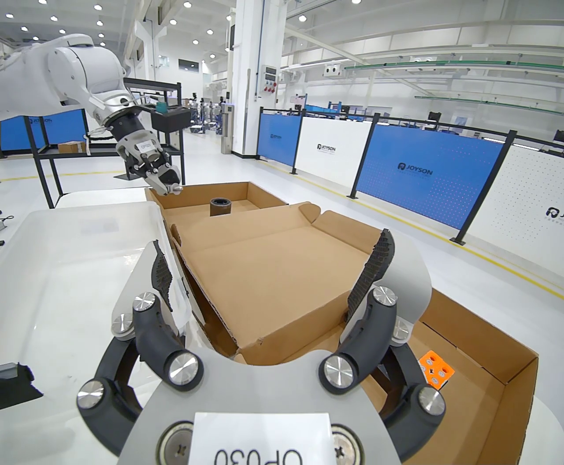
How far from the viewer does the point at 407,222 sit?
8.539ft

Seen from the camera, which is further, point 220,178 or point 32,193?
point 220,178

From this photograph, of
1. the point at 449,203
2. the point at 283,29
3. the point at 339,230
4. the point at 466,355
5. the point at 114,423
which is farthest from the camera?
the point at 283,29

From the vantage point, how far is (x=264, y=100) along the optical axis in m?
4.50

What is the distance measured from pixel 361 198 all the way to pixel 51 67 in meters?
3.34

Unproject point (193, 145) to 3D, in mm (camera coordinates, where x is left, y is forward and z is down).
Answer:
(1805, 4916, -1852)

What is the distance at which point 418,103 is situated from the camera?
3707 millimetres

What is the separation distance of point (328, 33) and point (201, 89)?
336.2 centimetres

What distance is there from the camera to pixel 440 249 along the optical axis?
6.980 feet

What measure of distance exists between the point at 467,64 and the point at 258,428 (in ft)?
17.59

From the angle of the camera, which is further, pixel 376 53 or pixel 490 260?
pixel 376 53

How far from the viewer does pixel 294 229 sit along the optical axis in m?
0.49

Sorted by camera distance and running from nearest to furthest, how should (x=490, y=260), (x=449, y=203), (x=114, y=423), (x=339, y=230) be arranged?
(x=114, y=423)
(x=339, y=230)
(x=490, y=260)
(x=449, y=203)

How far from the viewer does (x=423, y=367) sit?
0.23m

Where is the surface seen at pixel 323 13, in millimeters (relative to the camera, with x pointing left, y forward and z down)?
(-1219, 4527, -4838)

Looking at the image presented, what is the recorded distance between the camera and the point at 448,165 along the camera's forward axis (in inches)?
88.21

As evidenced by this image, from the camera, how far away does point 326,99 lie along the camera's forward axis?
5.08 m

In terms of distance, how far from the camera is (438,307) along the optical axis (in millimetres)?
316

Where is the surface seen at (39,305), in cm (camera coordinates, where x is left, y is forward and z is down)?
(32.7, 28.4, 11.3)

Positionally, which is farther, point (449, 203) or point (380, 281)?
point (449, 203)

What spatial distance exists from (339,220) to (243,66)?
192.88 inches

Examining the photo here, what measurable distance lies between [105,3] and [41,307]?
723.2 cm

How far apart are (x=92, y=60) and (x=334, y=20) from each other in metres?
6.03
